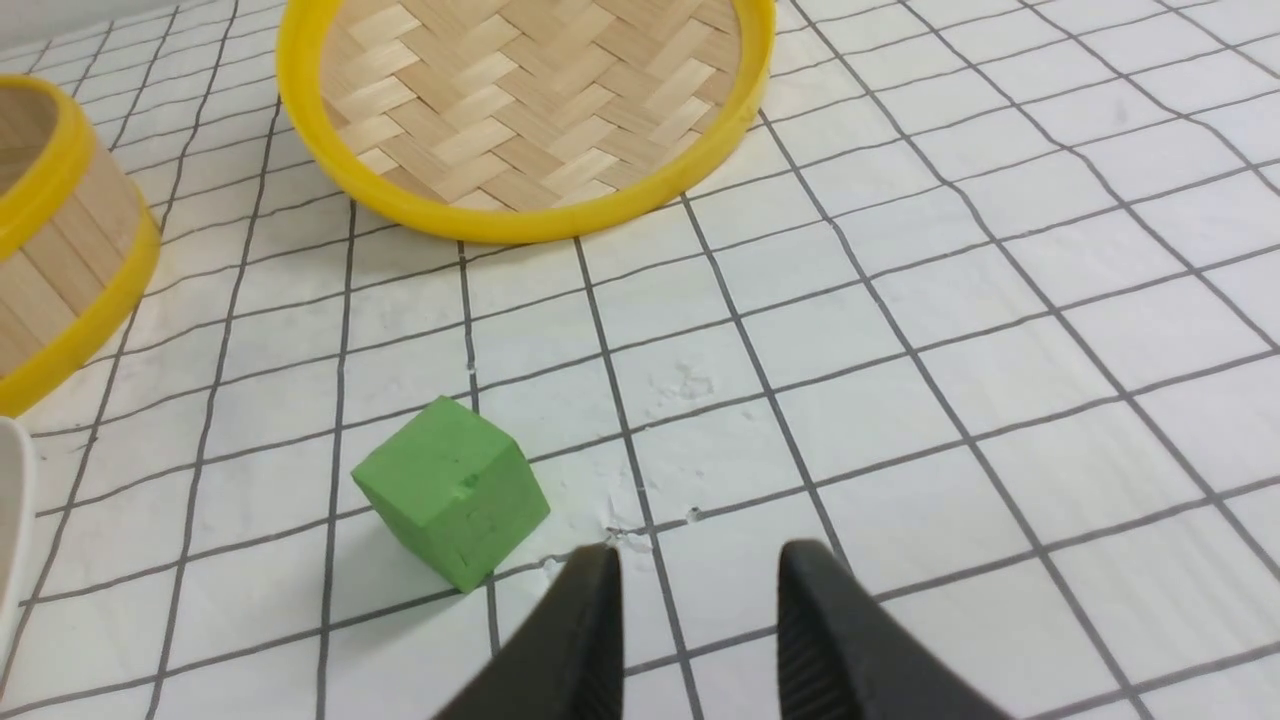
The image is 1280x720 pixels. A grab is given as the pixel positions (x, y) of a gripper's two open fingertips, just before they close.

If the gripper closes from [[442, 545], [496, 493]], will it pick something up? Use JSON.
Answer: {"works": false, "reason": "too_narrow"}

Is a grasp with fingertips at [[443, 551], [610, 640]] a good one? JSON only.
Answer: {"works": false, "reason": "finger_hits_object"}

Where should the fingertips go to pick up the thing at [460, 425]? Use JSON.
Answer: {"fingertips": [[399, 583], [534, 460]]}

